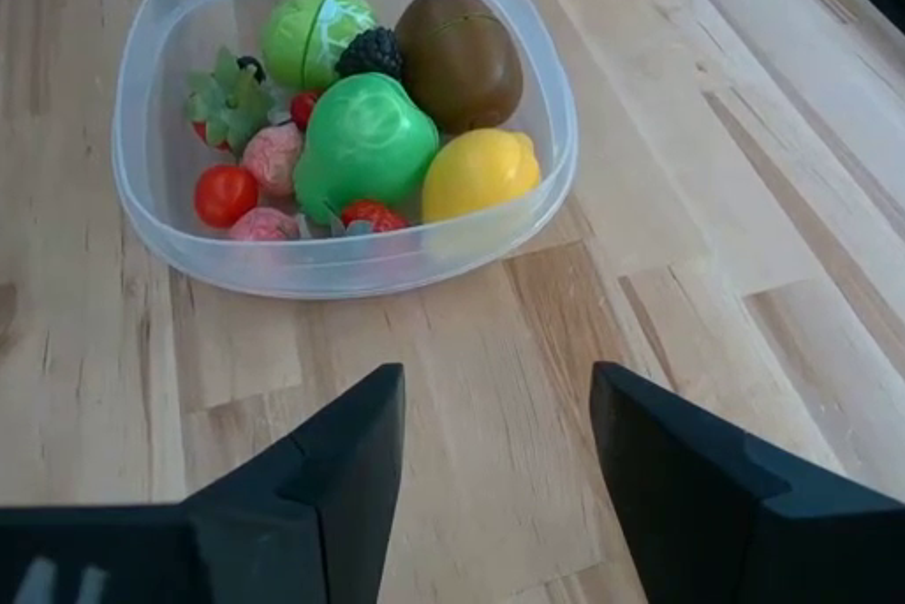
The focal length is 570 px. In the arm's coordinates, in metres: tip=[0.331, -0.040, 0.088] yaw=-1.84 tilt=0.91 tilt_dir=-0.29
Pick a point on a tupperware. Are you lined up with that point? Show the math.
Tupperware: at (382, 266)
Where the gripper would land if lowered vertically: (475, 496)
Offset right in the picture: about -0.033 m
Offset up in the picture: about 0.074 m
Picture right, in the arm's axes = (cos(yaw), sin(yaw)) = (cos(-1.84), sin(-1.84)) = (-0.266, -0.964)
Picture up, in the arm's axes = (-sin(yaw), cos(yaw)) = (0.964, -0.266)
Move = offset right * picture right + offset up * picture up = -0.033 * (-0.266, -0.964) + 0.074 * (0.964, -0.266) = (0.080, 0.012) m
New position = tip + move = (0.331, -0.040) + (0.080, 0.012) = (0.411, -0.028) m
Distance to move = sqrt(0.080^2 + 0.012^2) = 0.081 m
Lined up (within 0.02 m)? 0.081 >= 0.02, so no
